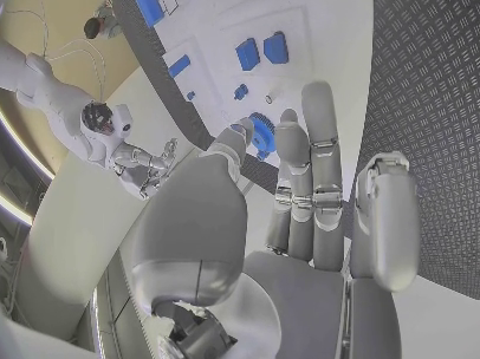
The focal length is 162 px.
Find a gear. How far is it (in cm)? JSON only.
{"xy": [261, 136], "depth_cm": 22.5}
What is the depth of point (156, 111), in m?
1.042
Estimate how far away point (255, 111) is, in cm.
22.3
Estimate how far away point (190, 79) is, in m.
0.267
